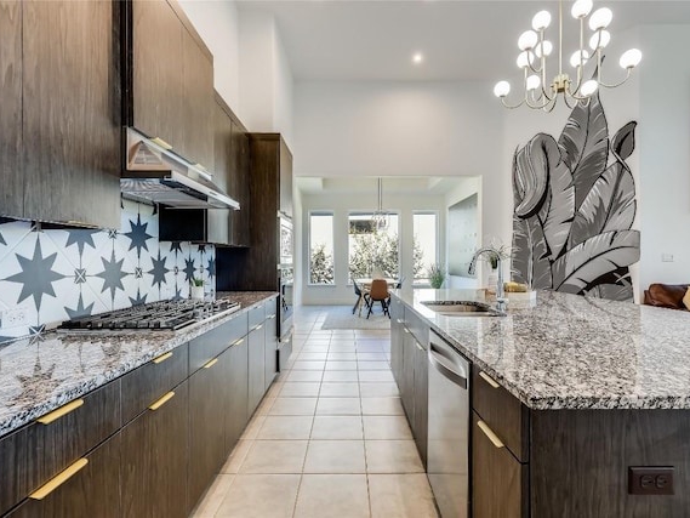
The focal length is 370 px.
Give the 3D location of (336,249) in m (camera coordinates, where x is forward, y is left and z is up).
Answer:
(9.77, 0.21, 0.26)

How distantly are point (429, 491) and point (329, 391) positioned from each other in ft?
5.13

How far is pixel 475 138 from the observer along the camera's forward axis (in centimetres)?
574

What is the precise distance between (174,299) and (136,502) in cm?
167

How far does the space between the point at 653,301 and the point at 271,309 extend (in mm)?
4209

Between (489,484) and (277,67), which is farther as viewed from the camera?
(277,67)

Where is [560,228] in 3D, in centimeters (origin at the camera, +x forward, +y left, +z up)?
(506, -303, 43)

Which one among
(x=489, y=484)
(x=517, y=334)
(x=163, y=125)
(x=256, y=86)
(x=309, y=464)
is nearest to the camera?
(x=489, y=484)

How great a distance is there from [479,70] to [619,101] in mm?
1897

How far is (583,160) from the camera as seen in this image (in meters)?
4.82

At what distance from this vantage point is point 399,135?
5.74m

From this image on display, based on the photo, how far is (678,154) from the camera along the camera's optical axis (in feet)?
14.2

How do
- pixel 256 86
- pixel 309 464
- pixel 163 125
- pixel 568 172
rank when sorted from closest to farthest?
pixel 163 125
pixel 309 464
pixel 256 86
pixel 568 172

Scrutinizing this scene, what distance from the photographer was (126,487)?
119 cm

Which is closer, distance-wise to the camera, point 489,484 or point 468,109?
point 489,484

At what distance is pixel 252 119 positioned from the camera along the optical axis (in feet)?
13.6

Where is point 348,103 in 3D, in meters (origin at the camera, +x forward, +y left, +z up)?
(5.75, -0.07, 2.45)

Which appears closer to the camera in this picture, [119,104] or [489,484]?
[489,484]

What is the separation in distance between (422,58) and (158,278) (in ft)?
15.1

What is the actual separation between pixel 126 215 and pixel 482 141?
17.1 feet

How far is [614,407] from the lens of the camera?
31.6 inches

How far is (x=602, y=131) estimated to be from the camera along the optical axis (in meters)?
4.64

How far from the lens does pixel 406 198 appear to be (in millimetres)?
9792
